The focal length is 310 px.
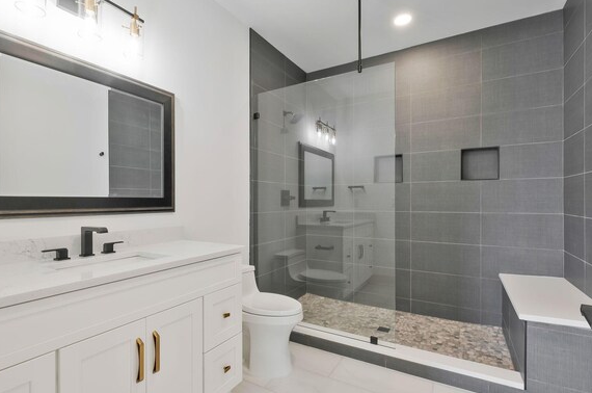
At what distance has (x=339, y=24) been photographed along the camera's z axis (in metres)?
2.71

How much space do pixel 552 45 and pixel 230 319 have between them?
3.21 metres

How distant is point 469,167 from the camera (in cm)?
293

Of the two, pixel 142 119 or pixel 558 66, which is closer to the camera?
pixel 142 119

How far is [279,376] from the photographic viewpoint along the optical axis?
2.04 m

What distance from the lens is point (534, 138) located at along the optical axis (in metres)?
2.66

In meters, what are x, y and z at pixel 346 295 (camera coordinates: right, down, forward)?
(0.42, 0.83, 2.62)

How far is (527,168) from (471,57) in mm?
1098

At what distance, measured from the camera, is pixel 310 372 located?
210 centimetres

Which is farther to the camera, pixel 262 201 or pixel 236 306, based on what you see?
pixel 262 201

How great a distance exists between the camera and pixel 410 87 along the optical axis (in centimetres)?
312

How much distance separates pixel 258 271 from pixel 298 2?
2.21 meters

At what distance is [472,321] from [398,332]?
0.74 meters

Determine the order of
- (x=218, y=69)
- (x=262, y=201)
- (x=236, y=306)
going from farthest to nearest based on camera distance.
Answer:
(x=262, y=201), (x=218, y=69), (x=236, y=306)

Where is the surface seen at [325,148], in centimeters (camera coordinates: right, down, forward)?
(25, -41, 267)

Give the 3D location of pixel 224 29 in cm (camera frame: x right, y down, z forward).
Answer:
(-56, -131, 245)

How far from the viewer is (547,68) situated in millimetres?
2608

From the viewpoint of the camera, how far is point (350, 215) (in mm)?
2565

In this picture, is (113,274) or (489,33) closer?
(113,274)

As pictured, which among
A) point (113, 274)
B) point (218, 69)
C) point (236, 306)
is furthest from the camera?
point (218, 69)

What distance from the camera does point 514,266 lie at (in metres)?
2.71

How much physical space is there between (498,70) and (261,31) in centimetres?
210

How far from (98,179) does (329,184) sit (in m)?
1.69
